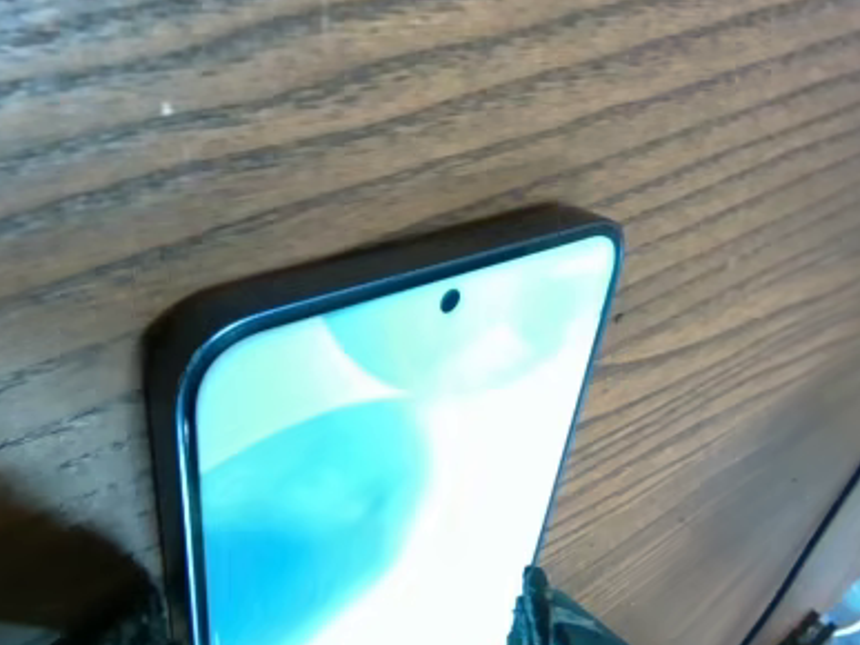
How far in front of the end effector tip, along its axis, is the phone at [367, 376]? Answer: 0.3 in in the pointing direction.
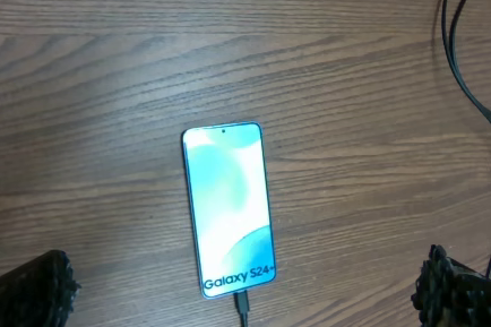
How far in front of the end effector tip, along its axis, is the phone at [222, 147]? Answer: 9.1 in in the pointing direction.
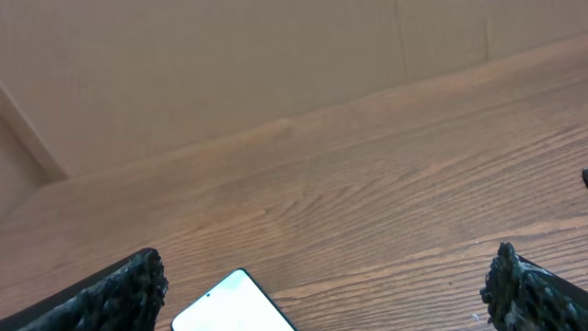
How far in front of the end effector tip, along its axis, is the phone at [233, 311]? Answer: 4.8 in in the pointing direction.
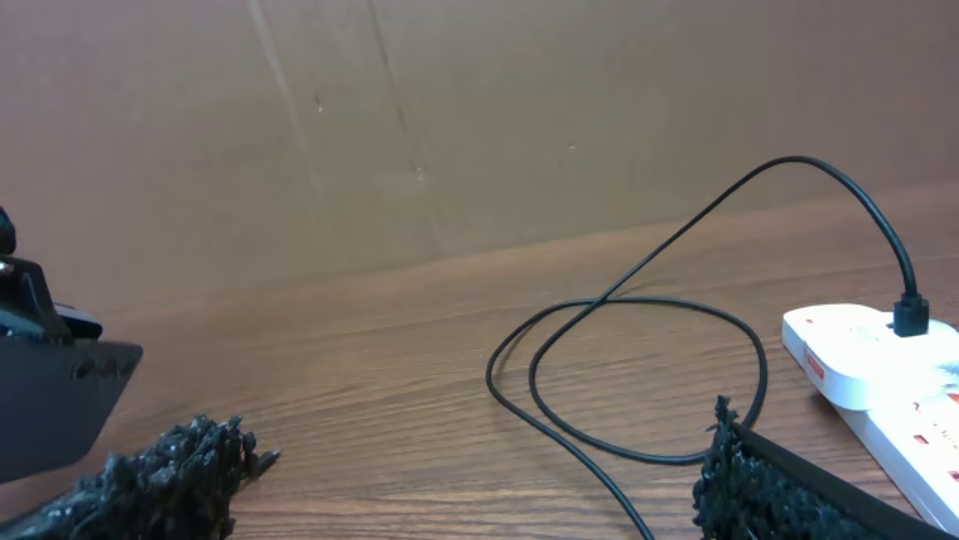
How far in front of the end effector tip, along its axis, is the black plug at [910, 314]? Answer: 6.0 in in the pointing direction.
